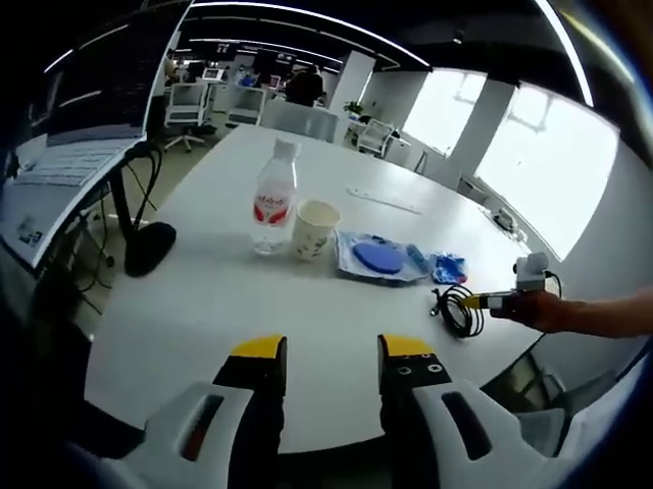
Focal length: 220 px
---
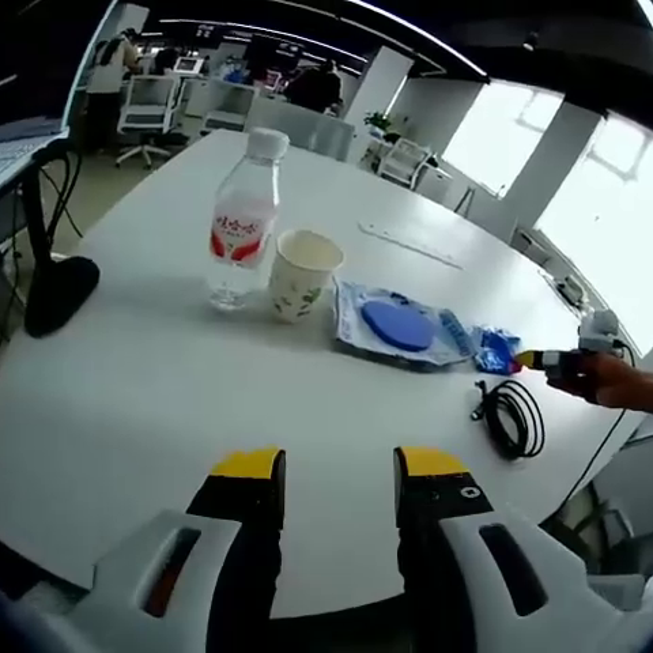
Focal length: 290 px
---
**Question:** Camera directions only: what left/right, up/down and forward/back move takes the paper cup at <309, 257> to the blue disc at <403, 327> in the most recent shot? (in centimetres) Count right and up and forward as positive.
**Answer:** [11.2, -7.4, 5.7]

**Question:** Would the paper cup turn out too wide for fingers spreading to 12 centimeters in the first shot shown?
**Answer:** No.

